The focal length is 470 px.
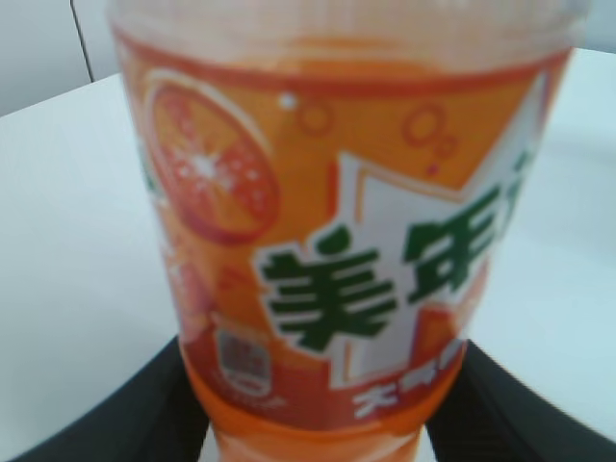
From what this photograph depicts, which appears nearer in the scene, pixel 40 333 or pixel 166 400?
pixel 166 400

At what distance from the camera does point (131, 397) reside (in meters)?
0.083

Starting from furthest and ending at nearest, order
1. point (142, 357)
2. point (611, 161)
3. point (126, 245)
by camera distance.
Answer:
point (611, 161) > point (126, 245) > point (142, 357)

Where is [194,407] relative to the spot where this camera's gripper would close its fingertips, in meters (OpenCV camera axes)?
(-0.026, 0.005, -0.021)

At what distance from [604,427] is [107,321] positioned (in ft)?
0.700

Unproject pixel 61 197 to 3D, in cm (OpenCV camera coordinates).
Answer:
(-15.8, -1.1, 30.5)

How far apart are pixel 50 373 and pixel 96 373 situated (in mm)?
19

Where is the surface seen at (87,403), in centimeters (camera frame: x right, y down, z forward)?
(-8.8, 7.5, 19.0)

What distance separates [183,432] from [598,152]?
0.370m

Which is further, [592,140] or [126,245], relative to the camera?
[592,140]

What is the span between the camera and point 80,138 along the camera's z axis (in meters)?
0.373

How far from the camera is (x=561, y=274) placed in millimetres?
251

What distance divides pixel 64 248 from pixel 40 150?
129 mm

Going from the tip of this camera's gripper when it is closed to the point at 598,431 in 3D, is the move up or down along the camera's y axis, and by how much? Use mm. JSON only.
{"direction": "down", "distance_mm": 47}

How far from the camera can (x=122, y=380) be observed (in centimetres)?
19.9

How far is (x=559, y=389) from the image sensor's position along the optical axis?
19.5 cm

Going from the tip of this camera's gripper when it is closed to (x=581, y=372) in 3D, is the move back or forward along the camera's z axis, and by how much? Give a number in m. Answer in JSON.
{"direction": "forward", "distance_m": 0.083}

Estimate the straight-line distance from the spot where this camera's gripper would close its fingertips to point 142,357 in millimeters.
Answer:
118

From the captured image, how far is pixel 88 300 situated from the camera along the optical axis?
23.3 centimetres

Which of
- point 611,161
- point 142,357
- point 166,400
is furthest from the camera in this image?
point 611,161

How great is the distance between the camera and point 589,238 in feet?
0.909

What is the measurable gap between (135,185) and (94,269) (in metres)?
0.083

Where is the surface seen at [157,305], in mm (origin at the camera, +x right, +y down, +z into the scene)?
(-73, 44, 231)

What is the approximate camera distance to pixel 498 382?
87 millimetres

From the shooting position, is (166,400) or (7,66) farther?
(7,66)

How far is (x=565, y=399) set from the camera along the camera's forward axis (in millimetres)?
192

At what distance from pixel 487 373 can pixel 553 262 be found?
7.77 inches
